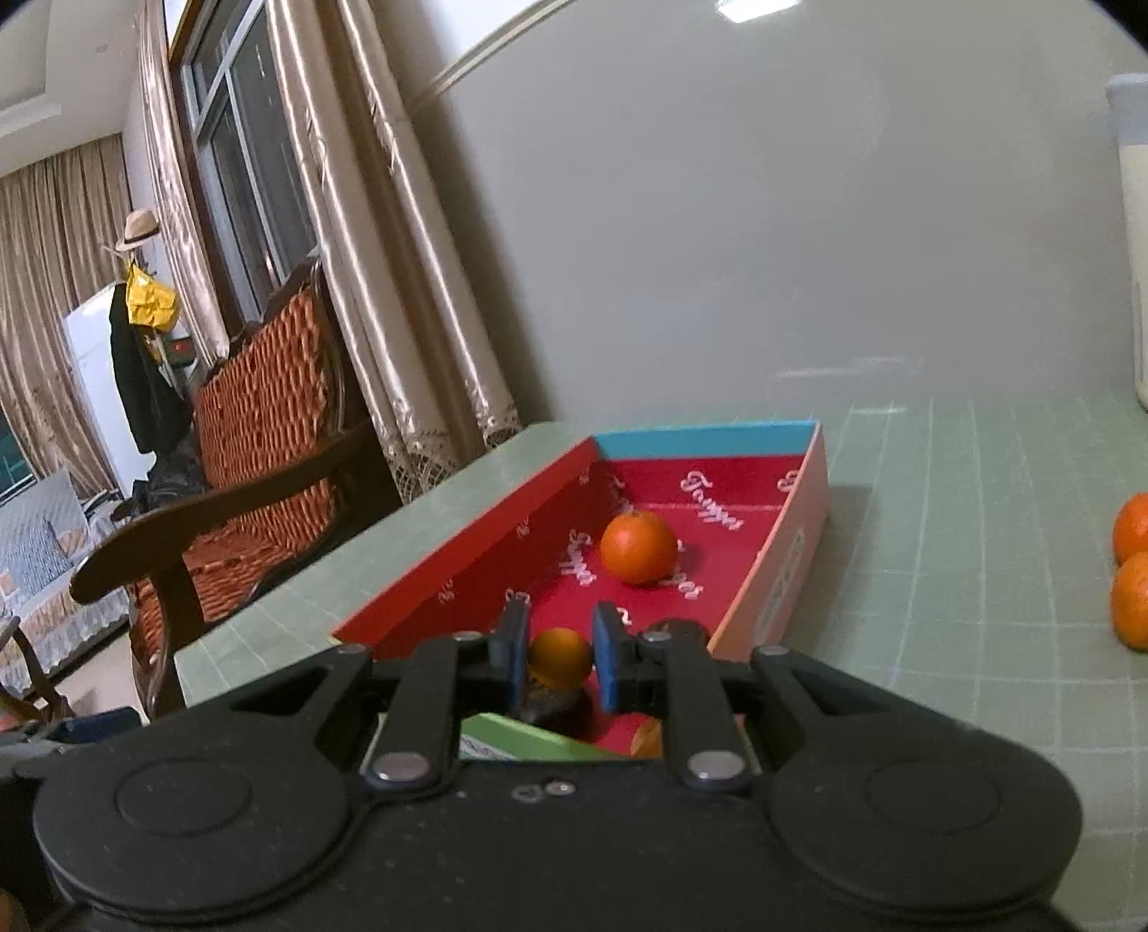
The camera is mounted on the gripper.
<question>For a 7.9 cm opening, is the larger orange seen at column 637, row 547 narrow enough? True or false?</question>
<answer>True</answer>
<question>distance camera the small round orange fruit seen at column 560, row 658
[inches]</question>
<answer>Close to 4.9 in.</answer>
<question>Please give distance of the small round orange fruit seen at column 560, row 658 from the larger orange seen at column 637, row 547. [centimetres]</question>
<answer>15.7 cm</answer>
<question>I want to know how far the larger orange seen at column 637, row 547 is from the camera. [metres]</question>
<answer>That's 0.275 m.</answer>
